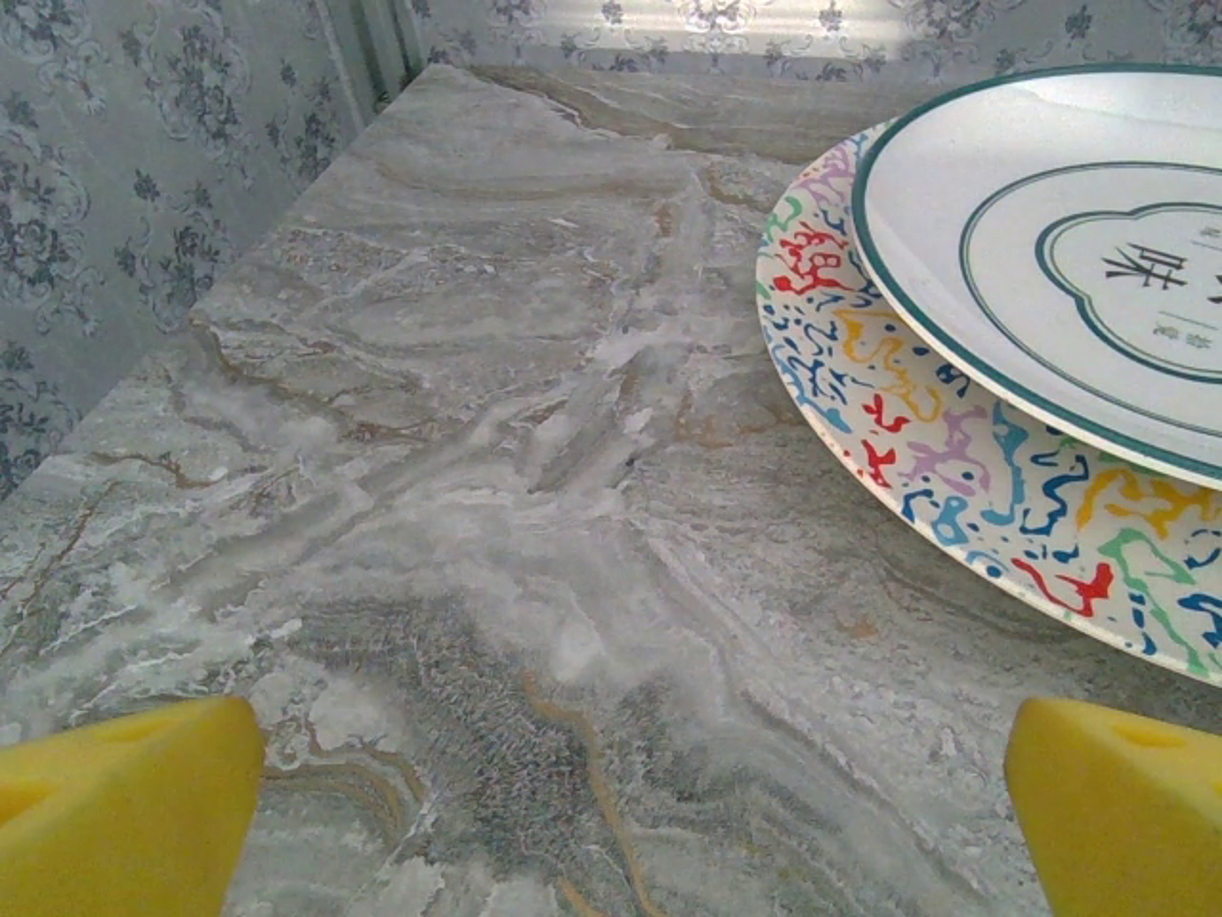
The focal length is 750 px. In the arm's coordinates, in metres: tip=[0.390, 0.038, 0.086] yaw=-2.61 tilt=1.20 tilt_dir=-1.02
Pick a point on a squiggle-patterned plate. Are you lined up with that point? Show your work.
Squiggle-patterned plate: pixel (1104, 543)
Spot straight below the gripper: (647, 885)
Error right in the image: about 0.105 m
Error up in the image: about 0.064 m
Image right, in the arm's axes = (cos(yaw), sin(yaw)) = (cos(-2.61), sin(-2.61)) = (-0.862, -0.507)
Image up, in the arm's axes = (-sin(yaw), cos(yaw)) = (0.507, -0.862)
Move = error right * image right + error up * image up = 0.105 * (-0.862, -0.507) + 0.064 * (0.507, -0.862) = (-0.058, -0.108) m
Goal = tip + move = (0.390, 0.038) + (-0.058, -0.108) = (0.332, -0.070) m
Length of the move = sqrt((-0.058)^2 + (-0.108)^2) = 0.123 m
Lined up (within 0.02 m)? 0.123 >= 0.02, so no
